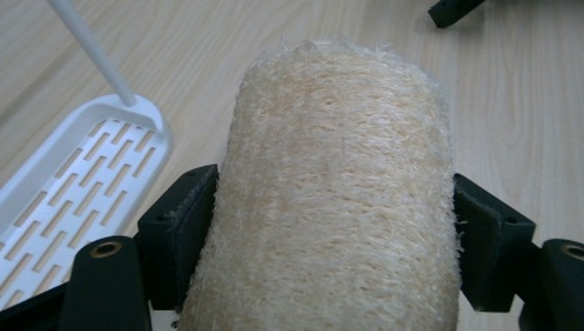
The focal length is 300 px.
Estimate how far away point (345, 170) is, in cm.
6.3
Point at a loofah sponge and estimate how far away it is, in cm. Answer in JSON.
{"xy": [338, 200], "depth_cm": 6.1}
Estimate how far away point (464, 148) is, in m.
0.19
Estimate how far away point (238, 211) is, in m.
0.07
